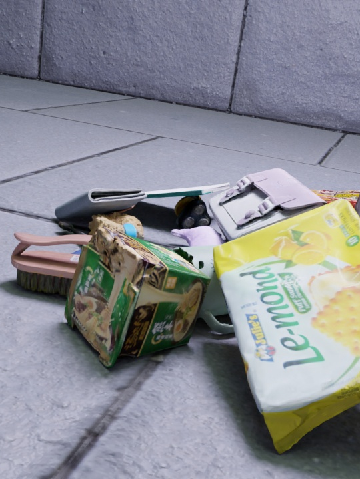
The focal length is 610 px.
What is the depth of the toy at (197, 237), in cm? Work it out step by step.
Edge pixels: (172, 234), (218, 233)
Real size across the line of sight ≈ 6.9 cm
Apparent size = √((218 − 172)² + (234 − 233)²) = 46 px
Distance = focal length × real size ÷ apparent size = 610 × 6.9 ÷ 46 = 91.5 cm
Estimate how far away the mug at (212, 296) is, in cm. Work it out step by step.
Edge pixels: (194, 246), (213, 332)
Real size across the line of sight ≈ 10.3 cm
Apparent size = √((213 − 194)² + (332 − 246)²) = 88 px
Distance = focal length × real size ÷ apparent size = 610 × 10.3 ÷ 88 = 71.4 cm
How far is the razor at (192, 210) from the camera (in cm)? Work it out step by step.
Edge pixels: (174, 212), (207, 212)
Real size across the line of sight ≈ 5.8 cm
Apparent size = 207 − 174 = 33 px
Distance = focal length × real size ÷ apparent size = 610 × 5.8 ÷ 33 = 107.2 cm
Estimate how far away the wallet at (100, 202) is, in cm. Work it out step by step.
Edge pixels: (54, 213), (145, 192)
Real size across the line of sight ≈ 14.8 cm
Apparent size = √((145 − 54)² + (213 − 192)²) = 93 px
Distance = focal length × real size ÷ apparent size = 610 × 14.8 ÷ 93 = 97.1 cm
